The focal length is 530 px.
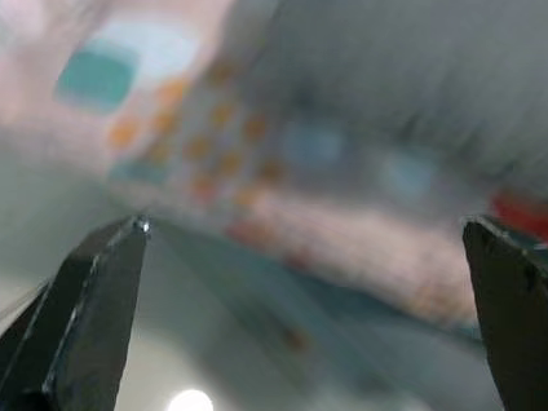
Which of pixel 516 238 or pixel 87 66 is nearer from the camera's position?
pixel 516 238

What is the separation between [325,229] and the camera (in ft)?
1.20

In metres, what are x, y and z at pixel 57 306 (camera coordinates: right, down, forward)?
(-0.030, 0.014, 0.074)

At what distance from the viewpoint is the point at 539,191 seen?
29.7 cm

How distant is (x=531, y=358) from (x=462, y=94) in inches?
7.83

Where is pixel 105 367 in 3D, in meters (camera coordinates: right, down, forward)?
(-0.027, 0.026, 0.086)

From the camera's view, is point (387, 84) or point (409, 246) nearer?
point (387, 84)

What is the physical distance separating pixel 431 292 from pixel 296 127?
14.9 centimetres

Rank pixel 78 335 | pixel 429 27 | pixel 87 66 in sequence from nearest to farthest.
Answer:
pixel 78 335 < pixel 429 27 < pixel 87 66

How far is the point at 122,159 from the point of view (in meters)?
0.35

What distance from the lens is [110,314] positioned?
3.42 inches

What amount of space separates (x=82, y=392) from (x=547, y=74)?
263mm

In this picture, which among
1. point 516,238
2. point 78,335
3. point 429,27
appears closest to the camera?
point 78,335

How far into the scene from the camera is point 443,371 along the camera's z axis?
1.455ft

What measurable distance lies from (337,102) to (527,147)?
99 mm

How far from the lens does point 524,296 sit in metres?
0.09

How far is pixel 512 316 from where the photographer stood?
3.61 inches

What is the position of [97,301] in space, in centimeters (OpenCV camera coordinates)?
(-2.6, 1.4, 8.0)

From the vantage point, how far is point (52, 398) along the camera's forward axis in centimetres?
7.1

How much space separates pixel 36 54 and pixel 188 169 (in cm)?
14.5

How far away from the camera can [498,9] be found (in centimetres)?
26.6

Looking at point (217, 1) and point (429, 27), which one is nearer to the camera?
point (429, 27)

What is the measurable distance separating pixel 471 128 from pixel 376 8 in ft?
0.25
